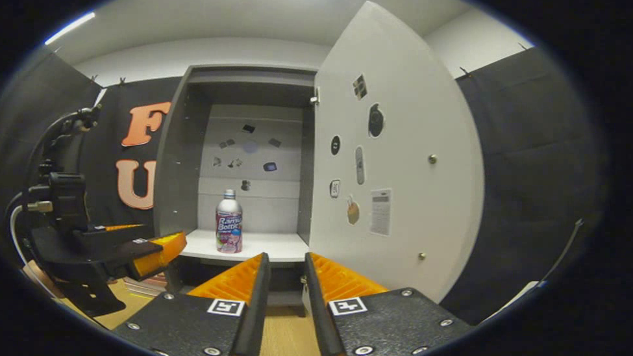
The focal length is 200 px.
The vector from the surface at (x=136, y=187) to the surface at (x=191, y=227) has a length of 485 millimeters.
The vector from the surface at (x=168, y=184) to the surface at (x=211, y=305) has a length of 450 millimeters.
The vector from the surface at (x=304, y=323) to the surface at (x=235, y=241) has a length of 388 millimeters.
The surface at (x=168, y=184) sits deeper in the scene than the surface at (x=211, y=305), by 319 millimeters.
